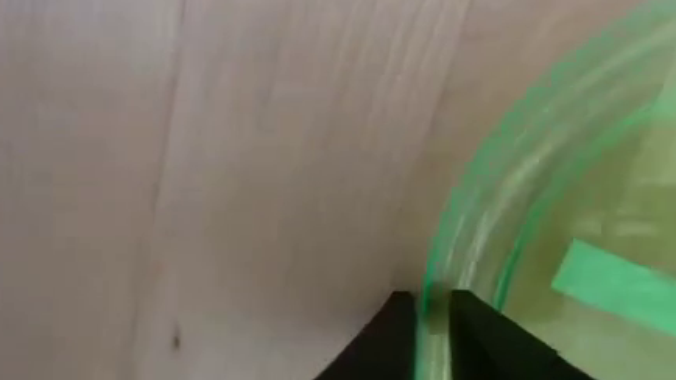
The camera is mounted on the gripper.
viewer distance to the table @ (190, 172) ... 9.7 cm
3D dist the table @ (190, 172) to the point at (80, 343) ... 4.2 cm
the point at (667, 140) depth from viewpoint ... 10.9 cm
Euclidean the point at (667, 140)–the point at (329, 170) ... 7.8 cm
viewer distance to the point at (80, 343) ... 10.3 cm
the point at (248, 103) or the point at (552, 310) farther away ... the point at (552, 310)
